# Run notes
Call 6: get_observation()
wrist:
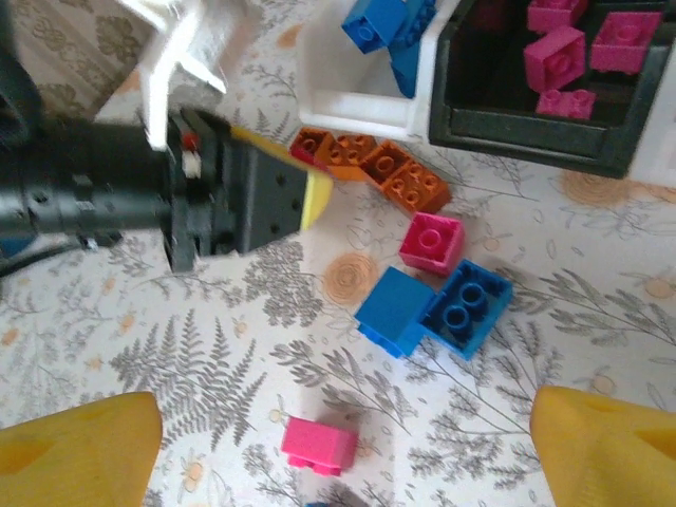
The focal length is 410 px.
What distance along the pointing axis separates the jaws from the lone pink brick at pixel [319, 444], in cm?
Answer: 8.5
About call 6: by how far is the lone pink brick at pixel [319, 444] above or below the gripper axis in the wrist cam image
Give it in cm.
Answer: 11.2 down
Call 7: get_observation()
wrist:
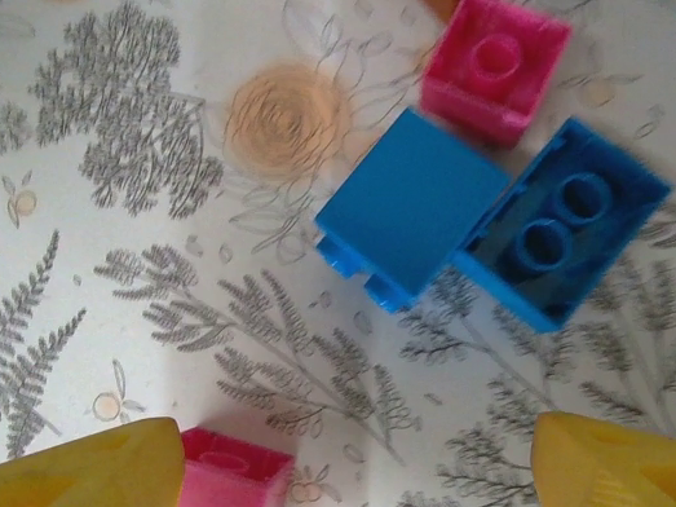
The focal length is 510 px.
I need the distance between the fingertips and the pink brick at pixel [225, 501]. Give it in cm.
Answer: 4.2
